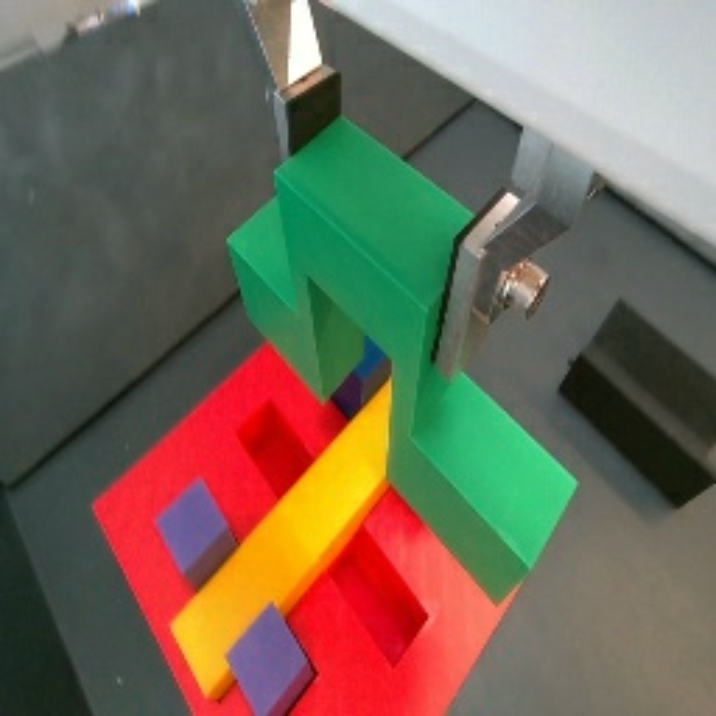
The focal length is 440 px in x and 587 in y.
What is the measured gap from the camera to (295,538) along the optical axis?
0.878 ft

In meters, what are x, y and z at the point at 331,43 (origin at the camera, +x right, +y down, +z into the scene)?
(-0.020, -0.261, 0.477)

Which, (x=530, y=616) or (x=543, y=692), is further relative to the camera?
(x=530, y=616)

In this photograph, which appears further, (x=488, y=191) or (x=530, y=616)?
(x=488, y=191)

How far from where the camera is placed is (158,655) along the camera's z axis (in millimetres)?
311

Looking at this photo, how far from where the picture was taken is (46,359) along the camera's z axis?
36.2cm

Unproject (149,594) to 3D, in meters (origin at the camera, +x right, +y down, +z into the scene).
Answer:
(-0.128, 0.112, 0.278)

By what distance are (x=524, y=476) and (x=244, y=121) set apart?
38.6cm

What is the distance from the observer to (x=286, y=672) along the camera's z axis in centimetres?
21.3

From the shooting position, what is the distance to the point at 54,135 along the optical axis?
13.90 inches

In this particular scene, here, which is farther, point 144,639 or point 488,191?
point 488,191

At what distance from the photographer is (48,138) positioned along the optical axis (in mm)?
351

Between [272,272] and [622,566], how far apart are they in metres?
0.327

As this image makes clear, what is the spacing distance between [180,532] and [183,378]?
18.8 cm

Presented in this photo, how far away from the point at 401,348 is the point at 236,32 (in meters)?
0.391

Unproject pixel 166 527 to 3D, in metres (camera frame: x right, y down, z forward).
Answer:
(-0.102, 0.070, 0.243)

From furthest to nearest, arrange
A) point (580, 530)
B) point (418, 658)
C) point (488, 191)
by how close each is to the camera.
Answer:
point (488, 191)
point (580, 530)
point (418, 658)

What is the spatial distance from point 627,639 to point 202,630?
303 millimetres

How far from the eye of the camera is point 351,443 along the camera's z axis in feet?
0.972

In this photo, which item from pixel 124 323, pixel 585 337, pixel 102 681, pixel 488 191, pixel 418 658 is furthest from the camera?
pixel 488 191

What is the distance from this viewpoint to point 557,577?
0.340 metres

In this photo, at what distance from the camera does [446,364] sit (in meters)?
0.134

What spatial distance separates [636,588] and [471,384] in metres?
0.269
